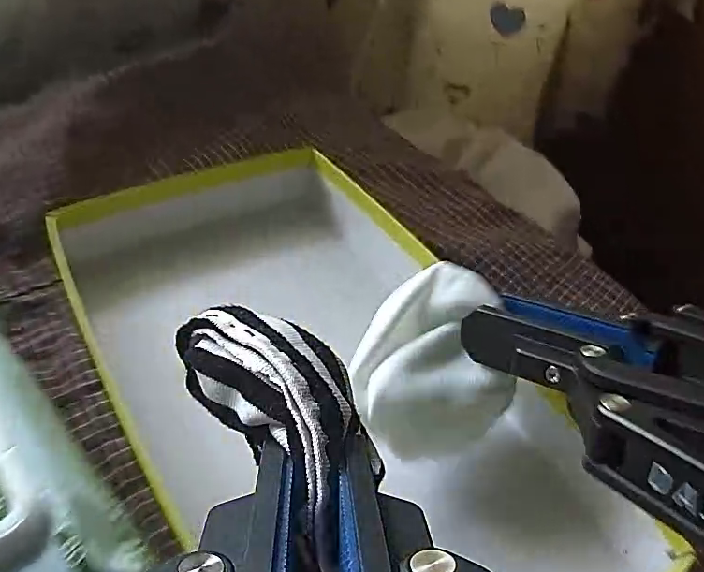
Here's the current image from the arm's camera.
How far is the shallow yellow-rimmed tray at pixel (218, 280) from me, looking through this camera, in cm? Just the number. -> 27.8
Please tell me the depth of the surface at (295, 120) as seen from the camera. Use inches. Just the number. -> 15.6
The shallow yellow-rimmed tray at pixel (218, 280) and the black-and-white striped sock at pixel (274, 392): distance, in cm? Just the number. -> 16.3
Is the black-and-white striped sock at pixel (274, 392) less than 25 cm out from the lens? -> Yes.
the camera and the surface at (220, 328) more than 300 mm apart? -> No.
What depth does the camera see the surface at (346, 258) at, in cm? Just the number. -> 30.7
